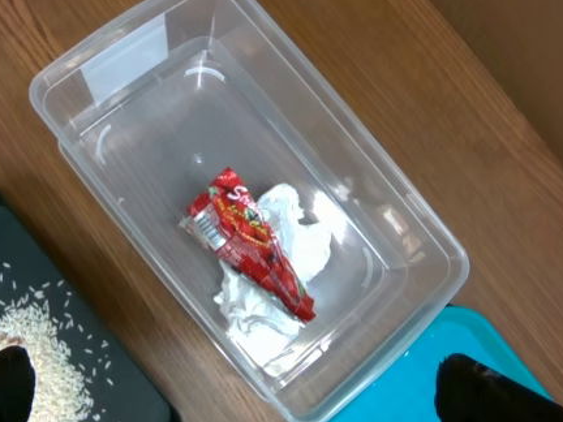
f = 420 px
Depth reading at the spot at pixel 508,297? Answer in a sentence. -> The camera is separated from the spot at pixel 508,297 by 464 millimeters.
Range to the spot at pixel 237,4? Answer in a sentence. -> The spot at pixel 237,4 sits 345 millimeters from the camera.
Which one is deeper in the image, the spot at pixel 119,300 or the spot at pixel 460,228? Answer in a sentence. -> As for the spot at pixel 460,228 and the spot at pixel 119,300, the farther away is the spot at pixel 460,228.
What margin of depth does the spot at pixel 28,33 have over the spot at pixel 71,393? Answer in a sentence. -> Relative to the camera, the spot at pixel 28,33 is deeper than the spot at pixel 71,393 by 52 millimeters.
